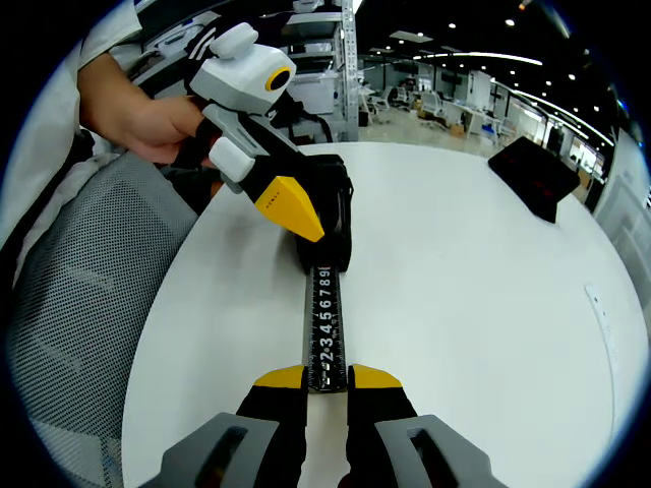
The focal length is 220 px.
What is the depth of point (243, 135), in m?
0.127
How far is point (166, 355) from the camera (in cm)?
14.0
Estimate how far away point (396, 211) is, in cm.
25.7
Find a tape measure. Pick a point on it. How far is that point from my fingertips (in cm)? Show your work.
Where the fingertips would meet: at (335, 356), depth: about 12.5 cm
Tape measure: at (327, 356), depth: about 12.0 cm
Forward = object depth - fingertip depth = 12.0 - 12.5 = -0.5 cm
Right of the fingertips: about -0.5 cm
Down from the fingertips: about -0.3 cm
Distance = sqrt(forward^2 + right^2 + down^2) = sqrt((-0.5)^2 + (-0.5)^2 + (-0.3)^2) = 0.8 cm
